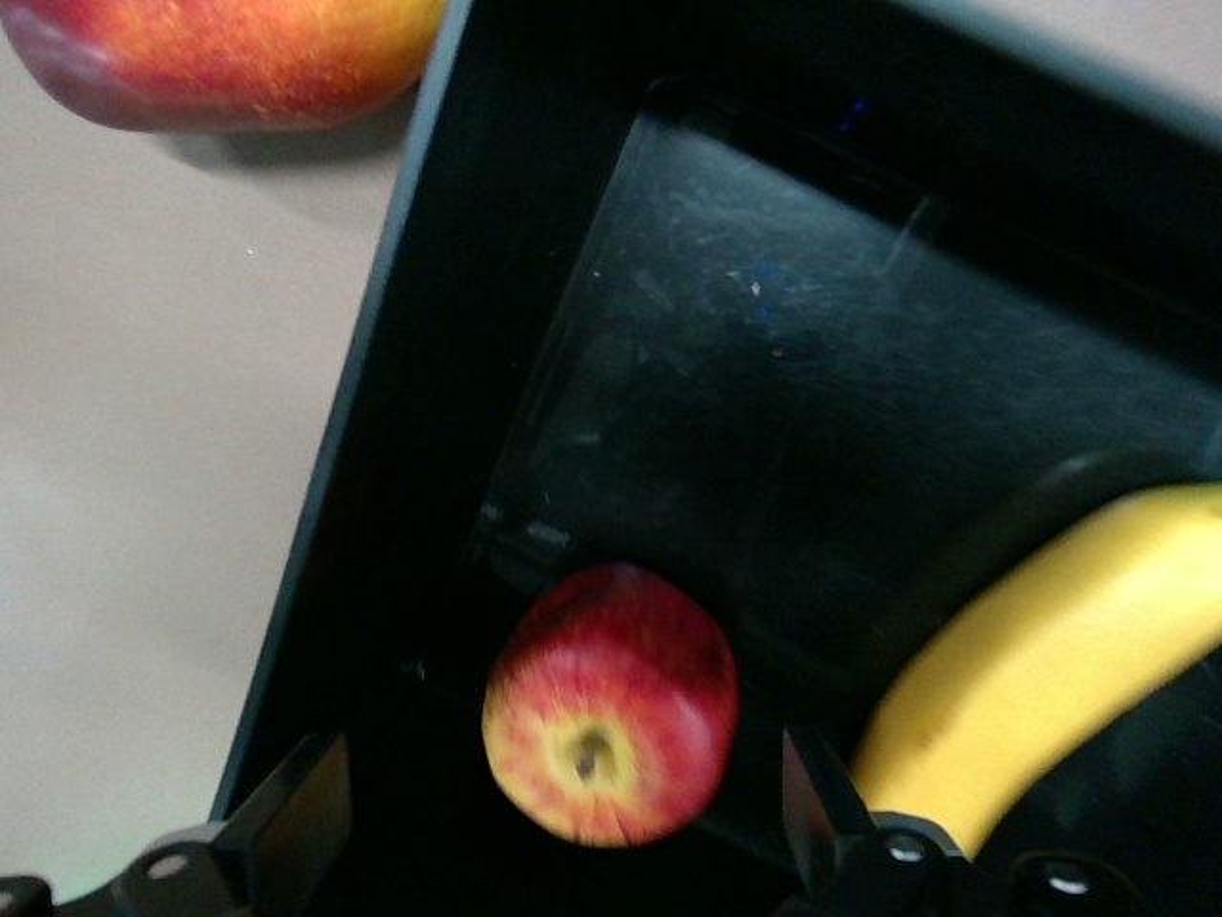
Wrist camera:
Depth reading at the small red apple seen at [613, 682]? Reply in plain English.
The camera sees the small red apple seen at [613, 682] at a depth of 18.8 cm.
Checking: how far is the banana seen at [1114, 610] from my camera right now? Reply in plain English.
The distance from the camera to the banana seen at [1114, 610] comes out to 18.7 cm.
Please work out how wide the small red apple seen at [613, 682] is. Reply in plain English.
To grasp the small red apple seen at [613, 682], the gripper must open about 6.7 cm.
